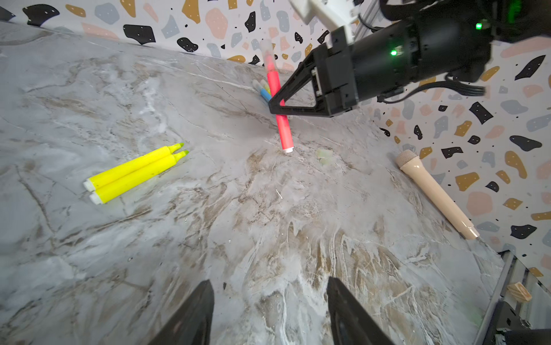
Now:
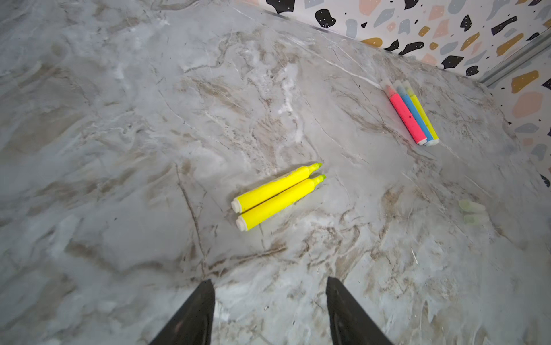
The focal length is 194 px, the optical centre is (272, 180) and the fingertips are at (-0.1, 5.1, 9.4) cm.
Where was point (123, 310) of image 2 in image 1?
out of view
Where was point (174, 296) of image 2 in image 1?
[16, 272]
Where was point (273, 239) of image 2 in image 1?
[136, 206]
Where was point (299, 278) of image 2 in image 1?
[166, 230]
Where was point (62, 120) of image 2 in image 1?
out of view
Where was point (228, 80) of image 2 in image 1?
[80, 94]
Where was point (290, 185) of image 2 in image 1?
[150, 161]
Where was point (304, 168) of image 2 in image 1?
[164, 147]
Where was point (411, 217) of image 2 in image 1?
[274, 169]
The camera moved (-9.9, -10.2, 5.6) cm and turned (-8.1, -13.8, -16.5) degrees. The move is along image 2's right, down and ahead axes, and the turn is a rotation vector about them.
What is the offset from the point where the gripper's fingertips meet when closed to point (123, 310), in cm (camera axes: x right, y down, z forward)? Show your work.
Match in image 1: out of view, so can't triangulate
Depth by eye ≈ 14.7 cm
Right of the camera ≈ -11.3 cm
Down from the camera ≈ 9.1 cm
From the fingertips = (right, down, depth) - fingertips = (-11.3, 9.1, 14.7) - (-0.1, 5.1, 9.4) = (-11.2, 4.0, 5.3) cm
If I closed now, would that point be between the fingertips? no
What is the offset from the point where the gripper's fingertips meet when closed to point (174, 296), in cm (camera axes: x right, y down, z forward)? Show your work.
Match in image 1: (16, 272)
Lens distortion: small
Corrected for the turn = (16, 272) rotated by (8.1, 13.8, 16.5) degrees = (111, 173)
Parallax in y = 173 - 296 = -123 px
Pixels from centre = 173 - 180 = -7 px
Depth = (focal length * move down - pixels from centre * move ahead) / parallax = (194 * (-10.2) - (-7) * 5.6) / (-123) = (-1978.8 - (-39.2)) / (-123) = -1939.6 / (-123) = 15.8 cm
Right of the camera ≈ -7.9 cm
Down from the camera ≈ 8.8 cm
From the fingertips = (right, down, depth) - fingertips = (-7.9, 8.8, 15.8) - (-0.1, 5.1, 9.4) = (-7.8, 3.7, 6.4) cm
If I closed now, would that point be between the fingertips? no
